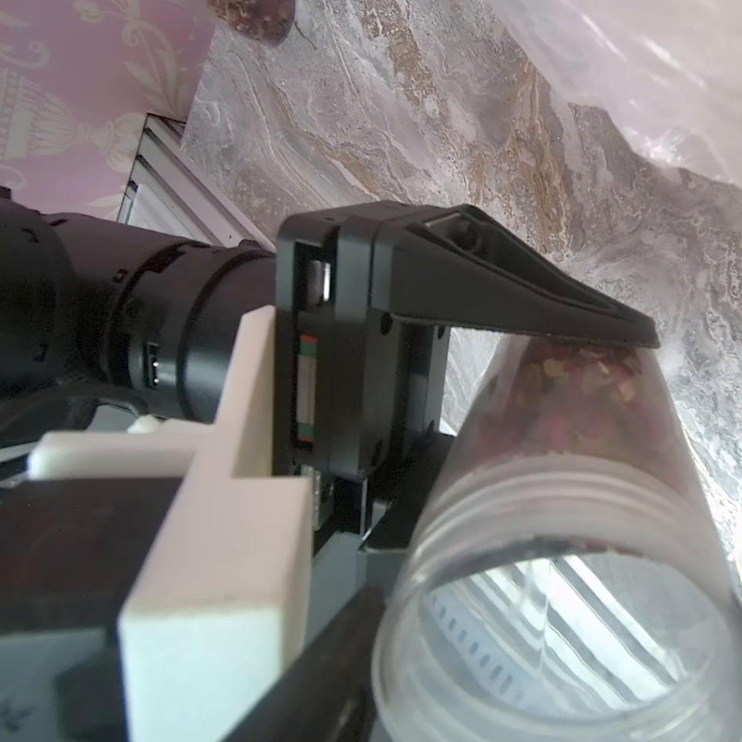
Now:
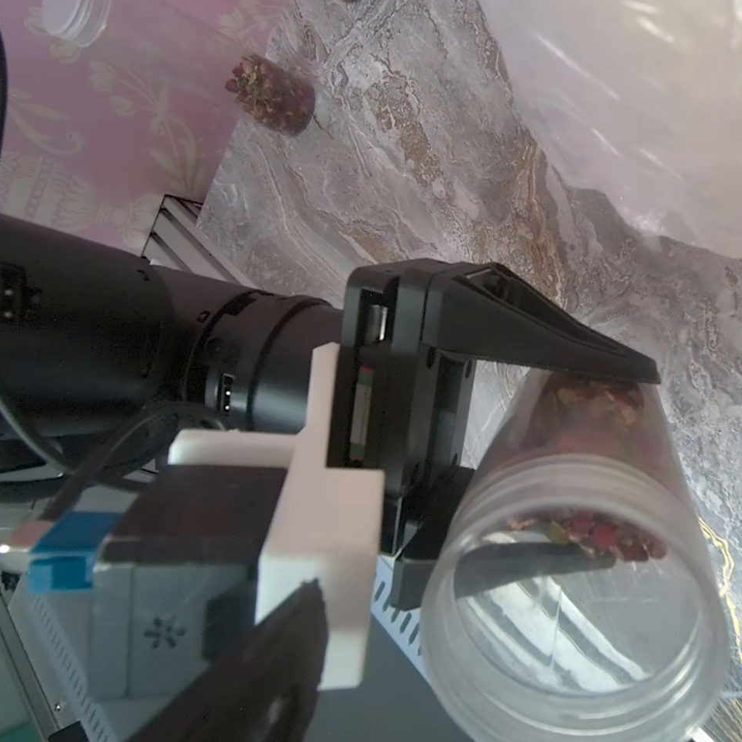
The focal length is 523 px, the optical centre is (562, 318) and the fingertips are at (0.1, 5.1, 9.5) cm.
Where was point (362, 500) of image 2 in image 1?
[275, 523]
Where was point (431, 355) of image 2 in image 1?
[385, 320]
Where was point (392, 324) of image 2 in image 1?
[335, 284]
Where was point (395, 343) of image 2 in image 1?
[339, 307]
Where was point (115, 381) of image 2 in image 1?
out of view
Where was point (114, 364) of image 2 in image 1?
out of view
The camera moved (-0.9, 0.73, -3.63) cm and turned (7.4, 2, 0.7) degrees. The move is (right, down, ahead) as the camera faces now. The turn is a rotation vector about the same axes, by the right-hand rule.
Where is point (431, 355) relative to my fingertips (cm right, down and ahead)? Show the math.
In image 1: (385, 320)
Lens distortion: small
Corrected for the turn = (385, 320) rotated by (-7.4, -2, -0.7) degrees = (363, 391)
Parallax in x = 363 - 431 = -68 px
Pixels from centre = 363 - 562 = -199 px
Depth = (focal length × move right - pixels from centre × move ahead) / parallax = (523 × (-0.9) - (-199) × (-3.63)) / (-68) = (-470.7 - 722.37) / (-68) = -1193.07 / (-68) = 17.5 cm
Right of the camera = (x - centre x) × depth / focal length = (431 - 562) × 17.5 / 523 = -4.4 cm
Down from the camera = (y - centre y) × depth / focal length = (355 - 318) × 17.5 / 523 = 1.2 cm
Offset = (right, down, depth) - fingertips = (-4.4, 1.2, 17.5) - (0.1, 5.1, 9.5) = (-4.5, -3.9, 8.0) cm
Between the fingers? no
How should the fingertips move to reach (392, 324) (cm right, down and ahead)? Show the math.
In image 1: (335, 284)
Lens distortion: small
Corrected for the turn = (335, 284) rotated by (-7.4, -2, -0.7) degrees = (313, 355)
Parallax in x = 313 - 392 = -79 px
Pixels from centre = 313 - 562 = -249 px
Depth = (focal length × move right - pixels from centre × move ahead) / parallax = (523 × (-0.9) - (-249) × (-3.63)) / (-79) = (-470.7 - 903.87) / (-79) = -1374.57 / (-79) = 17.4 cm
Right of the camera = (x - centre x) × depth / focal length = (392 - 562) × 17.4 / 523 = -5.7 cm
Down from the camera = (y - centre y) × depth / focal length = (324 - 318) × 17.4 / 523 = 0.2 cm
Offset = (right, down, depth) - fingertips = (-5.7, 0.2, 17.4) - (0.1, 5.1, 9.5) = (-5.8, -4.9, 7.9) cm
Between the fingers? no
